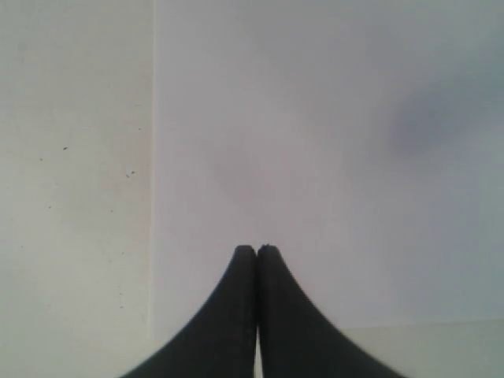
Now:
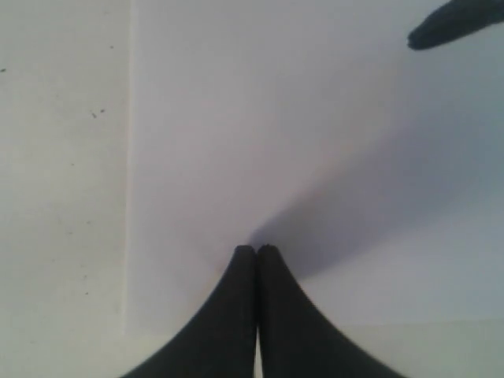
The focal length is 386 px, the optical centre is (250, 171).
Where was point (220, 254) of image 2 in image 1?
[220, 274]
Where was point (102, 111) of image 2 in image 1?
[133, 172]
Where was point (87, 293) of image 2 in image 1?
[121, 306]
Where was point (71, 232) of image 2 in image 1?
[110, 260]
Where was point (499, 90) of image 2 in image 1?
[426, 143]
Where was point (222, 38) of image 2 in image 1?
[216, 117]
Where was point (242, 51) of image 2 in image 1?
[230, 125]
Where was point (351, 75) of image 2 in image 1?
[311, 137]
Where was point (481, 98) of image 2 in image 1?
[412, 149]
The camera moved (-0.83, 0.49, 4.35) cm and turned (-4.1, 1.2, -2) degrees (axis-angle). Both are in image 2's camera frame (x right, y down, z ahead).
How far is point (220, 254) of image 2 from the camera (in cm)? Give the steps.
In image 1: (220, 274)
Lens distortion: small
Corrected for the turn = (220, 274) rotated by (4.1, -1.2, 2) degrees = (209, 244)
Shift in x = 209 - 220 = -11 px
Pixels from centre = 209 - 250 = -41 px
Depth = (focal length * move right - pixels from centre * move ahead) / shift = (386 * (-0.83) - (-41) * 4.35) / (-11) = (-320.38 - (-178.35)) / (-11) = -142.03 / (-11) = 12.9 cm
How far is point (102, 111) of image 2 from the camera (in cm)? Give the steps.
In image 1: (133, 172)
Lens distortion: small
Corrected for the turn = (133, 172) rotated by (4.1, -1.2, 2) degrees = (124, 140)
Shift in y = 140 - 111 = 29 px
Pixels from centre = 140 - 171 = -31 px
Depth = (focal length * move down - pixels from centre * move ahead) / shift = (386 * 0.49 - (-31) * 4.35) / 29 = (189.14 - (-134.85)) / 29 = 323.99 / 29 = 11.2 cm
